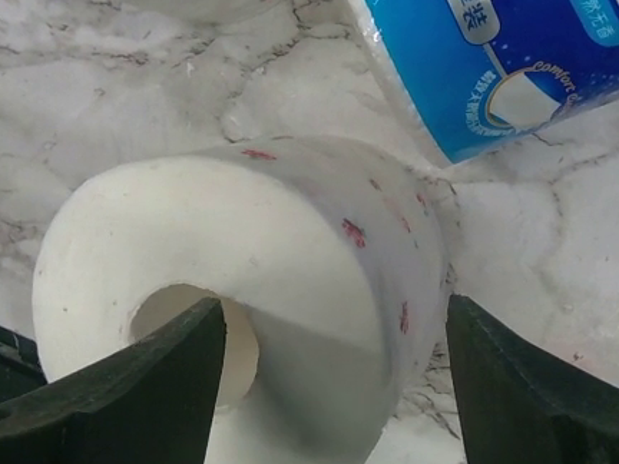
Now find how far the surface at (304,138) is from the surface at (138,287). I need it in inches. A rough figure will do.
4 inches

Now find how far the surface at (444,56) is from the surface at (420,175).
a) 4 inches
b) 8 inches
a

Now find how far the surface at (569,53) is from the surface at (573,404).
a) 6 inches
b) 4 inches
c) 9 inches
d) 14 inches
b

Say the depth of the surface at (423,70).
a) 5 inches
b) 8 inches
a

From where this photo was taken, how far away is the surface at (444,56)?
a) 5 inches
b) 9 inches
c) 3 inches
a

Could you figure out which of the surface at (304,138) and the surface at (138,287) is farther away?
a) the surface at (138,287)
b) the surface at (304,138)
b

